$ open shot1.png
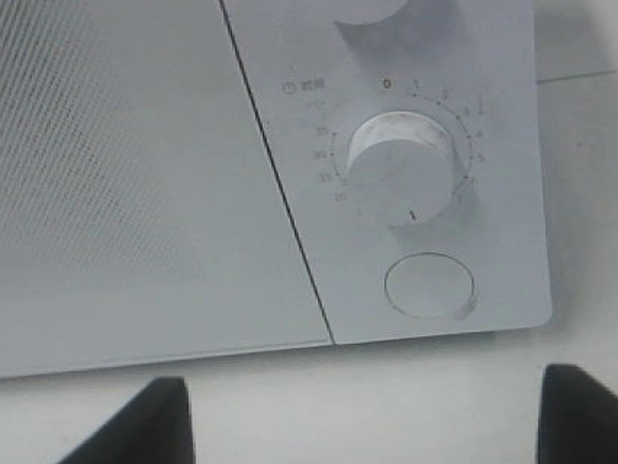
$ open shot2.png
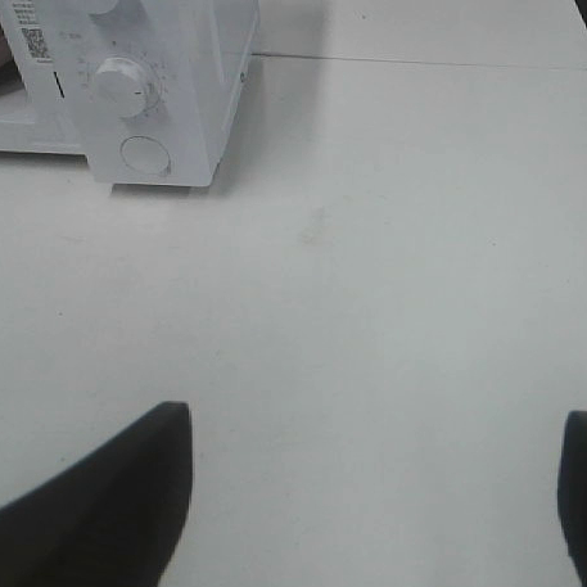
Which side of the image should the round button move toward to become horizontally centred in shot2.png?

right

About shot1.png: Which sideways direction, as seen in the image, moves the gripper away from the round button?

left

